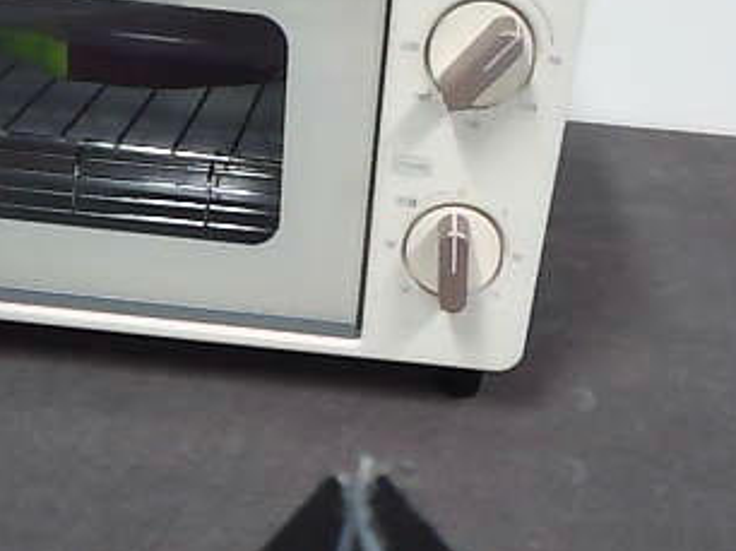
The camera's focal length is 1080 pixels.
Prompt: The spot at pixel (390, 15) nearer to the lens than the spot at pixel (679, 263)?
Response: Yes.

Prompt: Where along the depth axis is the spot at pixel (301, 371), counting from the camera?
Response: 46.1 cm.

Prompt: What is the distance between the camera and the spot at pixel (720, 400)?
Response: 47.3 cm.

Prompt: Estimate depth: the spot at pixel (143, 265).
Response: 41.4 cm.

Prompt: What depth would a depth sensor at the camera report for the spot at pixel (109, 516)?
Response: 37.1 cm.

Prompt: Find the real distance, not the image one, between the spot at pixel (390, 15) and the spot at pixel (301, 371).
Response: 16.5 cm.

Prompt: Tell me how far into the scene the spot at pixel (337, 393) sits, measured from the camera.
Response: 44.9 cm.

